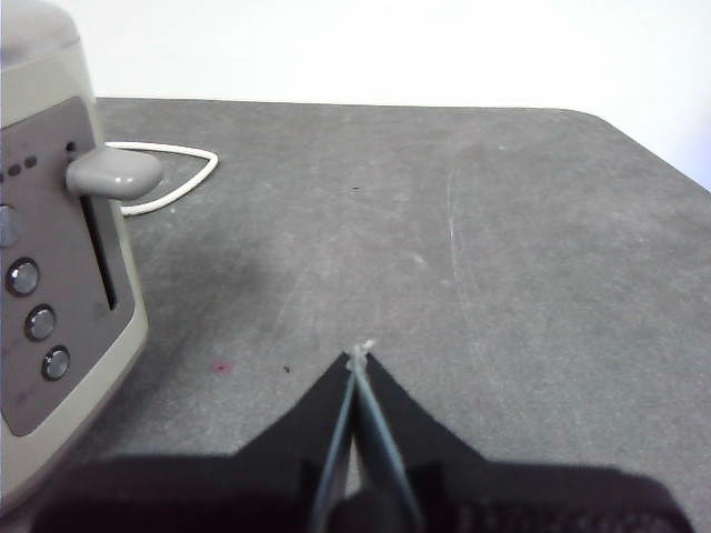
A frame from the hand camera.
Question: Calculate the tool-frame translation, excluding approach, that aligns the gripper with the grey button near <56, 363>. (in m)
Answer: left 0.122 metres and down 0.036 metres

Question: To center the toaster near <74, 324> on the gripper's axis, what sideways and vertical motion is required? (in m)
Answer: left 0.119 metres and down 0.025 metres

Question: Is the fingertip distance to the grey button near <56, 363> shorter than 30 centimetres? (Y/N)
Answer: Y

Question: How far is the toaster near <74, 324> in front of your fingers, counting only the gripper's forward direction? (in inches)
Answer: 2.7 inches

